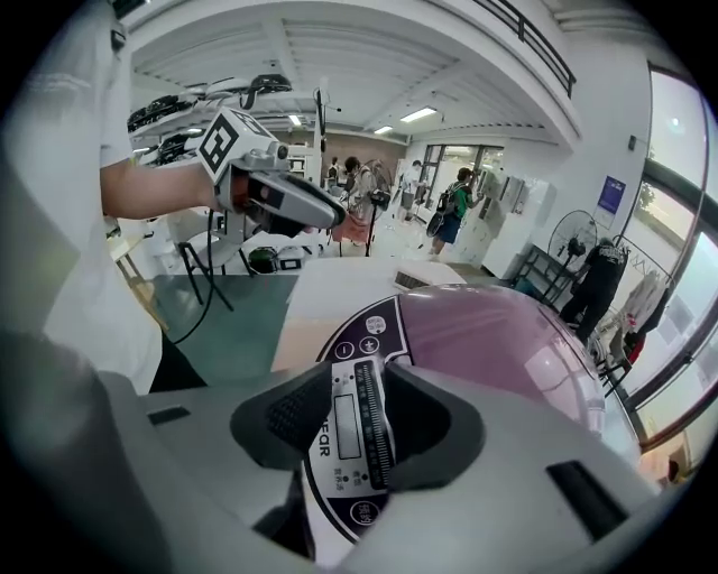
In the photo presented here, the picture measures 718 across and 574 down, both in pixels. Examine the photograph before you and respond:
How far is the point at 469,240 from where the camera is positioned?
9.916 ft

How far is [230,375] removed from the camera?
0.855 m

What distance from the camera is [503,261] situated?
2.261 metres

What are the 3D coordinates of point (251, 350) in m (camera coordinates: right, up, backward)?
(-0.752, -0.471, -1.020)

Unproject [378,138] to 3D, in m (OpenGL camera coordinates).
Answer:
(0.605, 4.744, -4.586)

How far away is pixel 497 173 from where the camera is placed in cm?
214.1

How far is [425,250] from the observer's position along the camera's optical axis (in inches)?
131.97

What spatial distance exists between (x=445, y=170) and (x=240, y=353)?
19.731 feet

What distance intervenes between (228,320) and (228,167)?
1.449 meters

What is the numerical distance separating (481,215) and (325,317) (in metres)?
3.473

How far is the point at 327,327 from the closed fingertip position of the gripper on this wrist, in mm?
300

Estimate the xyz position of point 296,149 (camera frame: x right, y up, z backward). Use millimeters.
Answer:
(-473, 993, -1035)

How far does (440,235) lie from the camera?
2806 mm

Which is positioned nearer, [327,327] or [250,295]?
[327,327]

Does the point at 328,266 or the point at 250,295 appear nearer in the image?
the point at 328,266

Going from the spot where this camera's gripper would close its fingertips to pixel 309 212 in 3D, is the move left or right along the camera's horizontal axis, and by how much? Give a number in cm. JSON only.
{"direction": "left", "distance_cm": 4.5}

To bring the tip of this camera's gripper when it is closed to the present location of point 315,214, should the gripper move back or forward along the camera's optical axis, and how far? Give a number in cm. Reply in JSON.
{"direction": "forward", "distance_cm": 5.8}

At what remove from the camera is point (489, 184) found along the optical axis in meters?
2.337

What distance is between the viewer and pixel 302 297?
469 millimetres

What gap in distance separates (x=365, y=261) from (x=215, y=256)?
1188 millimetres

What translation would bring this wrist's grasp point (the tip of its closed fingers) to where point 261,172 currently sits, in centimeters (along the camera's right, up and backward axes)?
(-10.4, 17.8, -5.0)

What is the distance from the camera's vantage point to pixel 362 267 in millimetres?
639

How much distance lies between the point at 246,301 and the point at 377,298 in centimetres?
137.9

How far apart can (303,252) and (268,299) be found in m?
0.790

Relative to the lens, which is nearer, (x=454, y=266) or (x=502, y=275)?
(x=502, y=275)

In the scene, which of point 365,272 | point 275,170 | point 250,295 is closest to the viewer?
point 275,170

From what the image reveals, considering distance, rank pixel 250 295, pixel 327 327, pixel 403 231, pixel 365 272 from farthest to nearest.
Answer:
pixel 403 231 → pixel 250 295 → pixel 365 272 → pixel 327 327
